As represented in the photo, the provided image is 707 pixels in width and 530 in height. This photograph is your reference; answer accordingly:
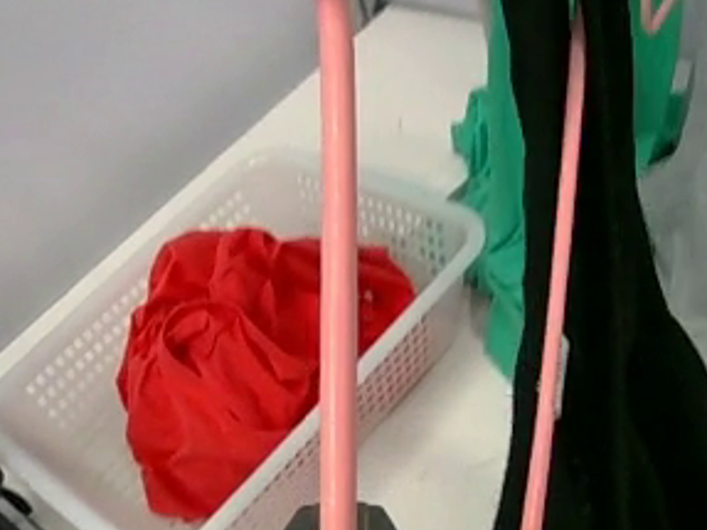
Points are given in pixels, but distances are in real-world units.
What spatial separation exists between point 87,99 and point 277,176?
26.8 centimetres

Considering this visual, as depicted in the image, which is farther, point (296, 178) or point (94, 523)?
point (296, 178)

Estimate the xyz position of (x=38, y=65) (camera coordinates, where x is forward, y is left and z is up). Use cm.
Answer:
(95.4, 30.3, 18.8)

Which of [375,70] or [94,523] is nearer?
[94,523]

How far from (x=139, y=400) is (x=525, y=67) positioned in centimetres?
54.6

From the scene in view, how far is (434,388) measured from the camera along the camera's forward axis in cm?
74.0

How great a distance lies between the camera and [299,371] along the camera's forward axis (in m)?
0.664

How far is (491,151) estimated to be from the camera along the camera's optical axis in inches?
26.01

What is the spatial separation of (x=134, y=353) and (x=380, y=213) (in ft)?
0.739

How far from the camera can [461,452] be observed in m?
0.689

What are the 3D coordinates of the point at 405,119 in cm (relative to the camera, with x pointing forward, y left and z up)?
(101.5, -5.2, 14.5)

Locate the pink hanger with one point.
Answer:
[338, 247]

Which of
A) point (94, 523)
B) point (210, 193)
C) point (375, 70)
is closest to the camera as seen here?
point (94, 523)

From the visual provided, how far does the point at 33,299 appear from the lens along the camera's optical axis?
3.333 feet

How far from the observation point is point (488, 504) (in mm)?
650

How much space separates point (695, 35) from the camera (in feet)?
1.797

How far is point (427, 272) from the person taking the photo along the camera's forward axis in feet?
2.524

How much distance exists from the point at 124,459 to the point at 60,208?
0.341m
